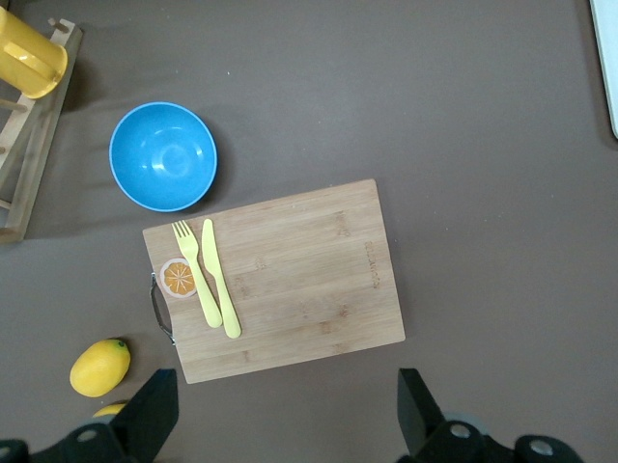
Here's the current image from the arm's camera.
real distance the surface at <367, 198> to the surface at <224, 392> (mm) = 358
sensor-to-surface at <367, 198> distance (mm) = 510
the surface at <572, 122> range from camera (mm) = 511
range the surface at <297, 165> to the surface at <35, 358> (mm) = 485
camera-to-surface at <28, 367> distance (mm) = 556
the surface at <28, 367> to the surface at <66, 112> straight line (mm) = 381
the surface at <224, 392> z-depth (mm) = 562
